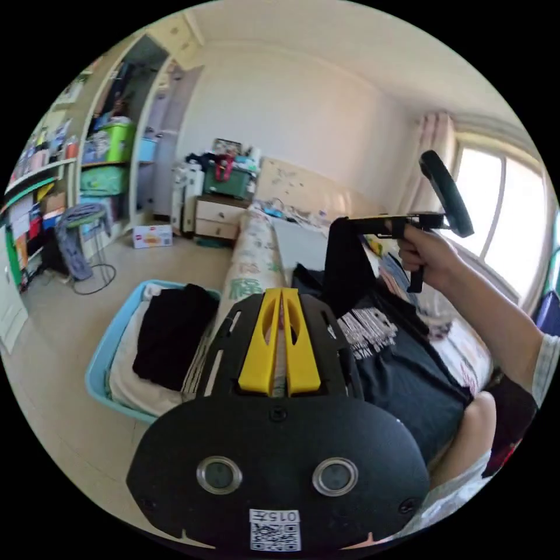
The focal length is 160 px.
Question: closer to camera: the spot at pixel (x=400, y=207) or the spot at pixel (x=294, y=270)?
a. the spot at pixel (x=294, y=270) b. the spot at pixel (x=400, y=207)
Answer: a.

Question: dist the spot at pixel (x=177, y=273) to the spot at pixel (x=270, y=203)?
a. 0.53 m b. 1.12 m c. 2.36 m d. 0.25 m
Answer: b.

Question: If I'm looking through this camera, how far away is the spot at pixel (x=269, y=164)?
a. 1.06 m b. 1.66 m
Answer: b.

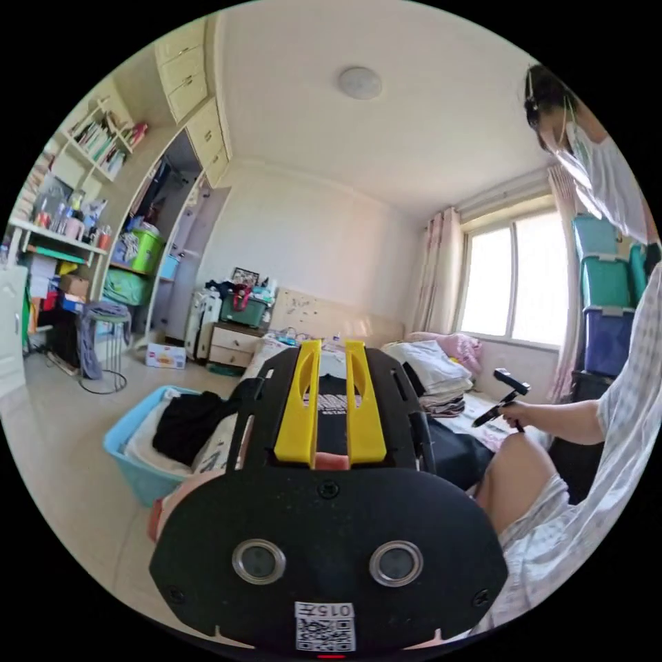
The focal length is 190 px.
Question: closer to camera: the spot at pixel (x=390, y=327) or the spot at pixel (x=408, y=354)?
a. the spot at pixel (x=408, y=354) b. the spot at pixel (x=390, y=327)
Answer: a.

Question: dist the spot at pixel (x=487, y=269) to the spot at pixel (x=305, y=250)?
a. 2.41 m b. 4.50 m c. 1.29 m
Answer: a.

Question: If I'm looking through this camera, how far away is the spot at pixel (x=411, y=329)?
a. 5.53 m b. 0.66 m c. 2.72 m d. 1.34 m
Answer: c.

